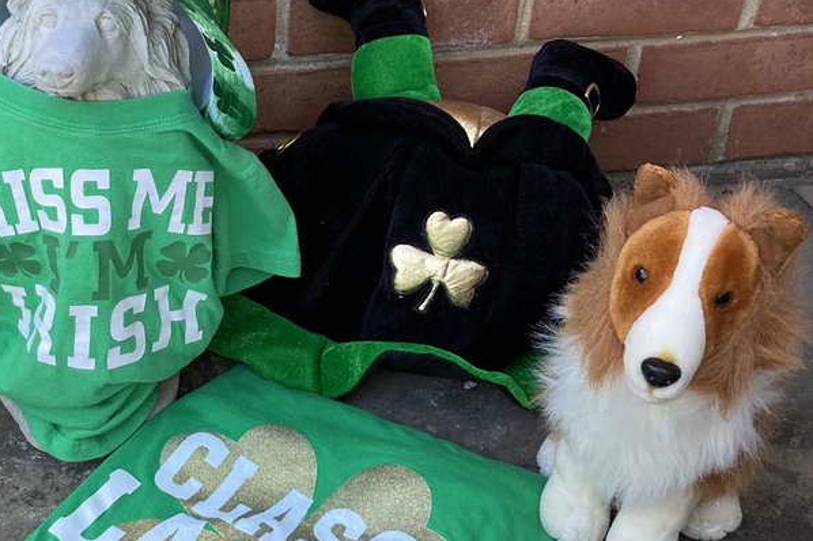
Compared to 50 cm, is the black velvet leprechaun costume wider? Answer yes or no.
No.
Give me the depth of the black velvet leprechaun costume. Give it in cm. Number only.
114.6
What's the distance between the green t-shirt on statue at (93, 249) and the black velvet leprechaun costume at (427, 204), in cm? Number only.
25.7
Find the depth of the green t-shirt on statue at (93, 249). Give it in cm. Number only.
103.1
